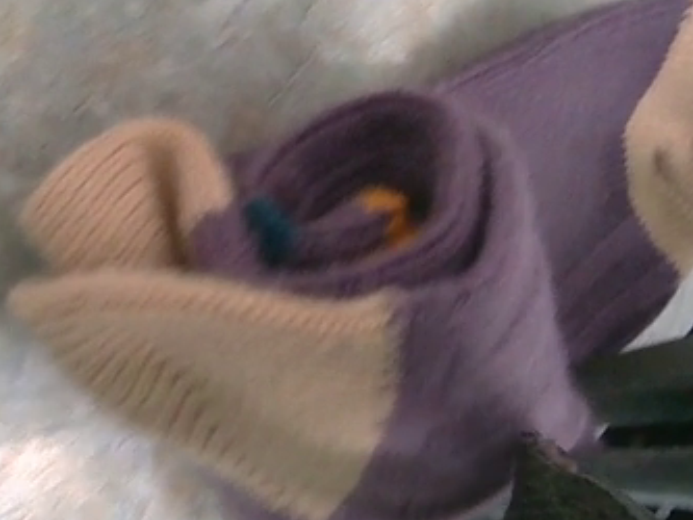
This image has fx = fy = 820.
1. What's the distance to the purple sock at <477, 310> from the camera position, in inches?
4.0
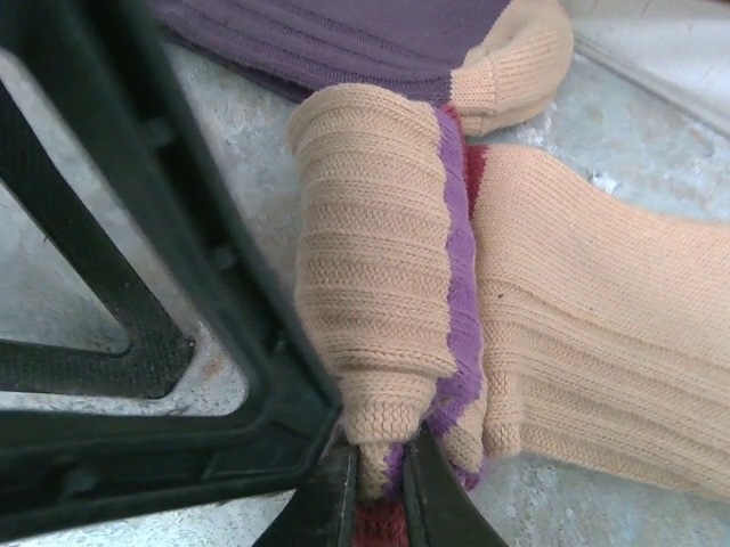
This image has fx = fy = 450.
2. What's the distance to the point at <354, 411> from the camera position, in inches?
3.1
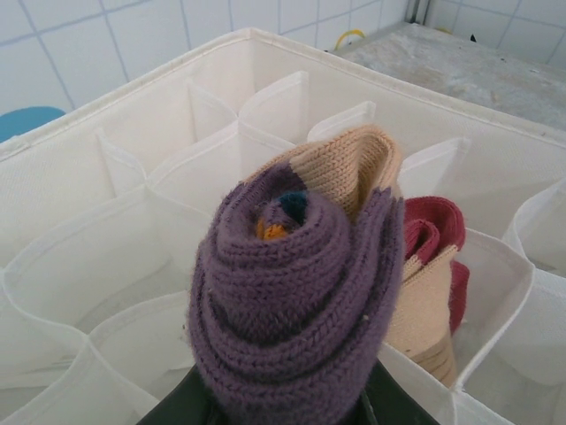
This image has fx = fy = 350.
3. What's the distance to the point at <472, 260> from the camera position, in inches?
7.1
